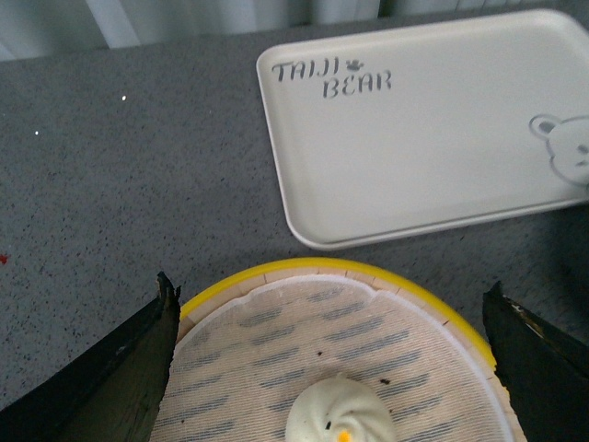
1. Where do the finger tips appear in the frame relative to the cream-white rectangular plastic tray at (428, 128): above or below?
below
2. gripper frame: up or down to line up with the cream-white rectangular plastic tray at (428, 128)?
down
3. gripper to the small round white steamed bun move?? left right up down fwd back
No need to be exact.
right by 14 mm; down by 106 mm; forward by 39 mm
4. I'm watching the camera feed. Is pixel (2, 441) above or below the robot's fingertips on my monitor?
below
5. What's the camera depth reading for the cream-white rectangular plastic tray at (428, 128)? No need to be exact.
370 mm
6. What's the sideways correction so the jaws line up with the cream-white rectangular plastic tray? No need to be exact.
right by 127 mm
